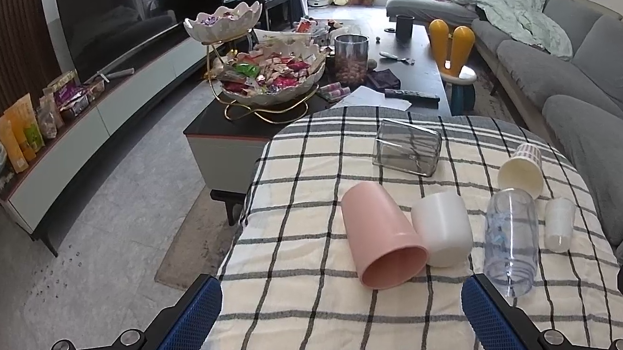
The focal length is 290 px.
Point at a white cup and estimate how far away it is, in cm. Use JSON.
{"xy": [443, 222], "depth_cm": 30.0}
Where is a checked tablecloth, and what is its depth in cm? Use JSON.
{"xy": [325, 345], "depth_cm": 26.1}
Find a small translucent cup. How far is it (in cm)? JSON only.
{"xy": [558, 224], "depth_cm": 31.2}
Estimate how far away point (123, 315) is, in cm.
71.1
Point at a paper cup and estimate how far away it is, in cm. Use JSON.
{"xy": [522, 170], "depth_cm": 36.0}
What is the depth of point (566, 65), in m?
1.19
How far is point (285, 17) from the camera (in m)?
2.79
